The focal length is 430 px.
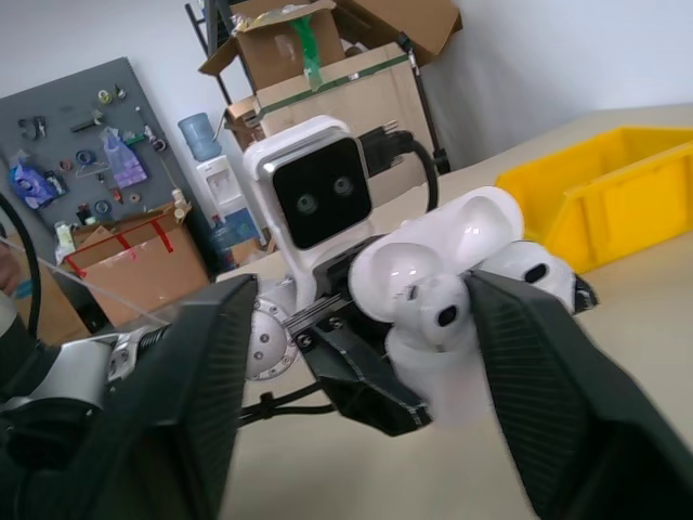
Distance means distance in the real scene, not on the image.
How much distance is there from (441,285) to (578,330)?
0.114 ft

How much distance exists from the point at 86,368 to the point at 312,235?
207mm

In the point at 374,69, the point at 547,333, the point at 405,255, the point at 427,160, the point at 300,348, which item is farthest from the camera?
the point at 374,69

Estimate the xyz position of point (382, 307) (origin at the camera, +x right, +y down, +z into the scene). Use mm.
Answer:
(11, 13, 111)

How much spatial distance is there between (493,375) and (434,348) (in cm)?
2.1

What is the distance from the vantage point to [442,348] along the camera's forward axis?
0.102 m

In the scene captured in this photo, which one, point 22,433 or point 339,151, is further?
point 22,433

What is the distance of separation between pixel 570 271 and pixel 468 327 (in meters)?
0.038

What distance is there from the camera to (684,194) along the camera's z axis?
355 millimetres

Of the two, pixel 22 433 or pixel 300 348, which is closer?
pixel 300 348

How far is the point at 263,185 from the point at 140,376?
12.5cm

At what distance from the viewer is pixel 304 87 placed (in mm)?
1139

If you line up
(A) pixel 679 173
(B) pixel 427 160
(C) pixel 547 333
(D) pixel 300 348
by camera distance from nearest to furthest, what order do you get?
(C) pixel 547 333
(D) pixel 300 348
(B) pixel 427 160
(A) pixel 679 173

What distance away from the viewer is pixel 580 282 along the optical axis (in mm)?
130

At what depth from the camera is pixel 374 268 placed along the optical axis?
0.362 ft

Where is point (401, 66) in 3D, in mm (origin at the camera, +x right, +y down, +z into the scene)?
(171, -536, 1189)

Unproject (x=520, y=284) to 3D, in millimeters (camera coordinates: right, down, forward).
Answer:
(36, 5, 85)

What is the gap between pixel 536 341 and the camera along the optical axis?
0.226 feet

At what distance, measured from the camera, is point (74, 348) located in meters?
0.298

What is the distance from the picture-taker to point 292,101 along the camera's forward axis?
113.9 centimetres

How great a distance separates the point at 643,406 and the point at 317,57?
1.270 meters

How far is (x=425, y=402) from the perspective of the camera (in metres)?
0.107

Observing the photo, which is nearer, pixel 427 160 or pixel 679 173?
pixel 427 160
